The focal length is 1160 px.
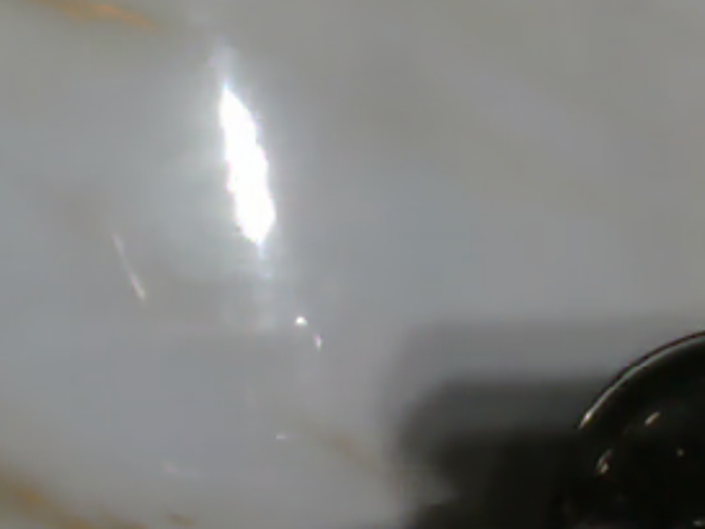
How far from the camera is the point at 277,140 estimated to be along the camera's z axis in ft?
0.718

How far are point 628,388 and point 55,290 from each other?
10.6cm

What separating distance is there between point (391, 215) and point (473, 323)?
0.026 m

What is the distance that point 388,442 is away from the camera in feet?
0.716

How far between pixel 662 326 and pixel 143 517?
0.103 m

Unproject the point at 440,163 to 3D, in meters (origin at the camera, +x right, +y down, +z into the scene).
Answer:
(0.017, -0.019, 0.219)

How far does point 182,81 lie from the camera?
8.62 inches

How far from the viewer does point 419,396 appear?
0.219 m

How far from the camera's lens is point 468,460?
0.219m

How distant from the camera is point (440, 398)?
0.219 meters

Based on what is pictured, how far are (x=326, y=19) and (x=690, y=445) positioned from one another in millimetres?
104

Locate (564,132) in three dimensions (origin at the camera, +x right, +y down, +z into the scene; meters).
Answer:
(0.040, -0.025, 0.220)

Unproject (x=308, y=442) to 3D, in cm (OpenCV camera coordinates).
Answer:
(-0.8, 3.3, 21.8)

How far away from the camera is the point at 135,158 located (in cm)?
21.8

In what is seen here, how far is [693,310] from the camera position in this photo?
220 mm

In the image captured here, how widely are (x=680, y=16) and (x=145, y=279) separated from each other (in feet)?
0.371

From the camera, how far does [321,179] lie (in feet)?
0.719
